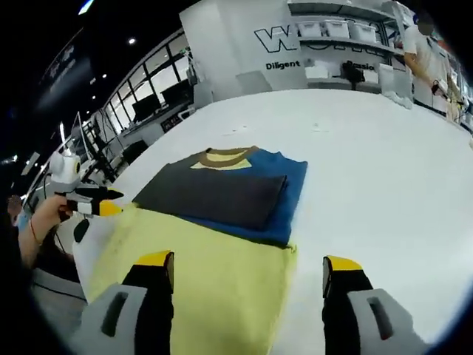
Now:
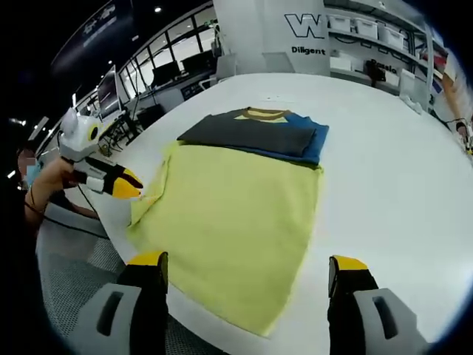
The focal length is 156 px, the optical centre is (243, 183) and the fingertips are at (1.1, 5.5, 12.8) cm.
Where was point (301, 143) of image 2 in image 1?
[264, 206]
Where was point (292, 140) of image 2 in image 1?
[252, 202]
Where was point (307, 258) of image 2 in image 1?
out of view
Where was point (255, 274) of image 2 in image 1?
out of view
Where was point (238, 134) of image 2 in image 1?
[188, 197]
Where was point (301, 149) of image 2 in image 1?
[264, 217]
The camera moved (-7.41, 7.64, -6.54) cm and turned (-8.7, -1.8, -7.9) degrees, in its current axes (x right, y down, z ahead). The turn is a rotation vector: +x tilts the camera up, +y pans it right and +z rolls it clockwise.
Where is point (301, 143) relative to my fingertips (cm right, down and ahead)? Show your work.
Same point in image 1: (264, 206)
Lens distortion: too large to triangulate
Depth ≈ 26.7 cm
Right of the camera ≈ 10.7 cm
Down from the camera ≈ -7.5 cm
Offset = (right, down, depth) − fingertips = (10.7, -7.5, 26.7) − (1.1, 5.5, 12.8) = (9.6, -13.0, 13.9) cm
Between the fingers? no
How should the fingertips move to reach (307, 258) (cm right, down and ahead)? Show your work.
Same point in image 1: out of view, so can't triangulate
Depth ≈ 14.5 cm
Right of the camera ≈ 7.0 cm
Down from the camera ≈ 8.1 cm
Offset = (right, down, depth) − fingertips = (7.0, 8.1, 14.5) − (1.1, 5.5, 12.8) = (5.9, 2.6, 1.7) cm
Between the fingers? no
